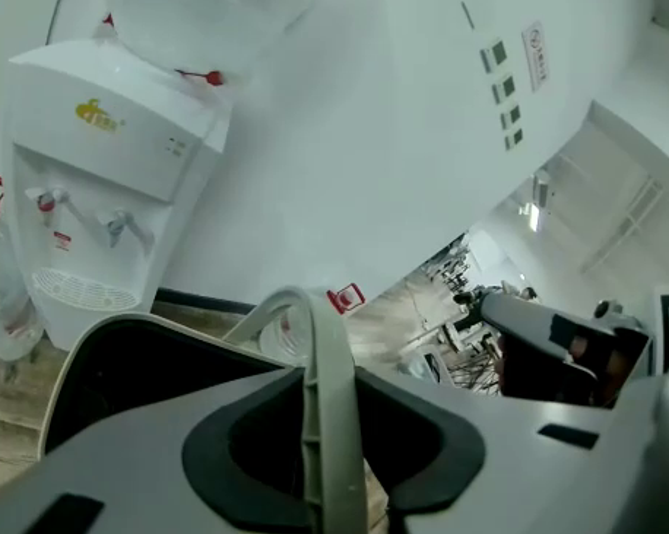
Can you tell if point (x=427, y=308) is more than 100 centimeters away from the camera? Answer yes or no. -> yes
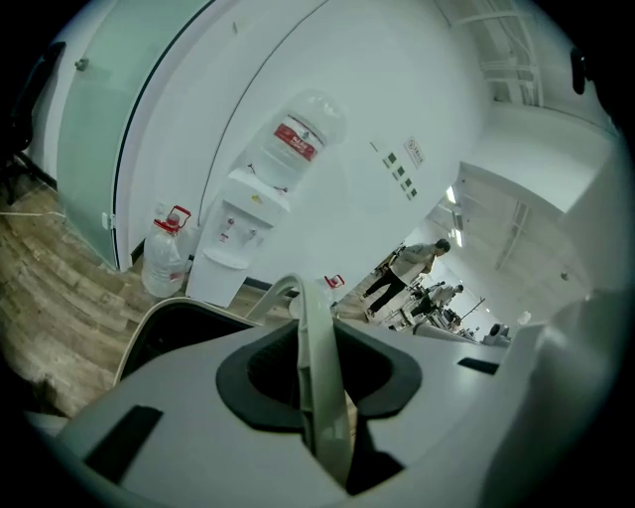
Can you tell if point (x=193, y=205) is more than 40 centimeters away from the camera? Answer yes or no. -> yes
